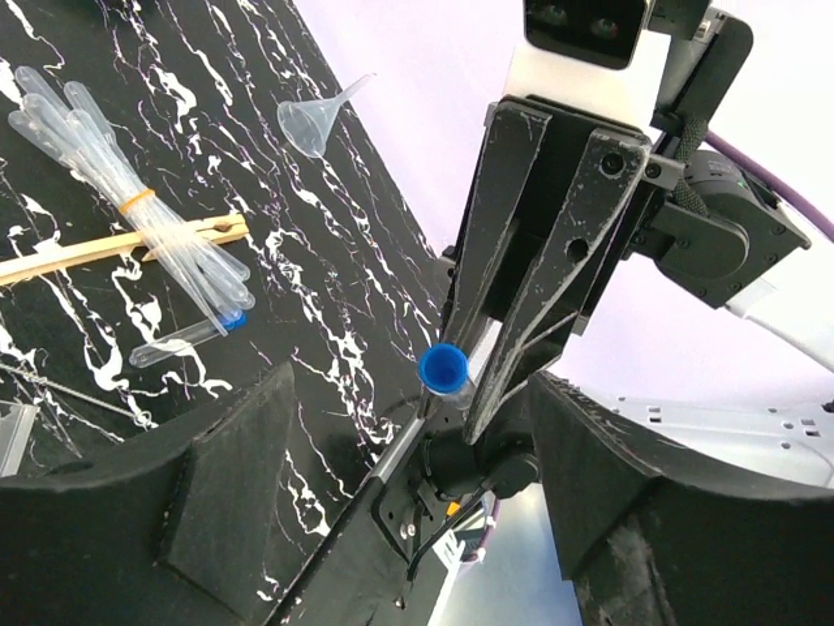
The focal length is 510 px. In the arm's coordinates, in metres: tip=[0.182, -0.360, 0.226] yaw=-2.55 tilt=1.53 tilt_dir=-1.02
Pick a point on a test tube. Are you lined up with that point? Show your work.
Test tube: pixel (445, 365)
Where the gripper would land if lowered straight down: (412, 383)
Offset right in the image ≈ -0.003 m
Offset up in the image ≈ -0.001 m
Image right, in the arm's axes = (cos(yaw), sin(yaw)) = (cos(-2.55), sin(-2.55)) = (-0.830, -0.558)
Image up, in the arm's axes = (-sin(yaw), cos(yaw)) = (0.558, -0.830)
Move = offset right * image right + offset up * image up = -0.003 * (-0.830, -0.558) + (-0.001) * (0.558, -0.830) = (0.002, 0.003) m
New position = tip + move = (0.182, -0.360) + (0.002, 0.003) = (0.184, -0.357) m
Length of the move = sqrt(0.002^2 + 0.003^2) = 0.004 m
Lined up (within 0.02 m)? 0.004 < 0.02, so yes
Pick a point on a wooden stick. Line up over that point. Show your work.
Wooden stick: pixel (224, 228)
Where the gripper would land if lowered straight down: (412, 383)
Offset right in the image ≈ 0.017 m, ignoring height (the point only appears left of the landing spot because of the viewpoint)
Offset up in the image ≈ 0.212 m
Image right, in the arm's axes = (cos(yaw), sin(yaw)) = (cos(-2.55), sin(-2.55)) = (-0.830, -0.558)
Image up, in the arm's axes = (-sin(yaw), cos(yaw)) = (0.558, -0.830)
Move = offset right * image right + offset up * image up = 0.017 * (-0.830, -0.558) + 0.212 * (0.558, -0.830) = (0.104, -0.185) m
New position = tip + move = (0.182, -0.360) + (0.104, -0.185) = (0.286, -0.545) m
Length of the move = sqrt(0.104^2 + (-0.185)^2) = 0.212 m
Lined up already (within 0.02 m)? 0.212 >= 0.02, so no
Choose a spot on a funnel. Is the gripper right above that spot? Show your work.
Funnel: pixel (308, 120)
Where the gripper would land if lowered straight down: (412, 383)
Offset right in the image ≈ 0.056 m, ignoring height (the point only appears left of the landing spot because of the viewpoint)
Offset up in the image ≈ 0.396 m
Image right, in the arm's axes = (cos(yaw), sin(yaw)) = (cos(-2.55), sin(-2.55)) = (-0.830, -0.558)
Image up, in the arm's axes = (-sin(yaw), cos(yaw)) = (0.558, -0.830)
Move = offset right * image right + offset up * image up = 0.056 * (-0.830, -0.558) + 0.396 * (0.558, -0.830) = (0.174, -0.360) m
New position = tip + move = (0.182, -0.360) + (0.174, -0.360) = (0.356, -0.720) m
Length of the move = sqrt(0.174^2 + (-0.360)^2) = 0.400 m
Lined up (within 0.02 m)? 0.400 >= 0.02, so no
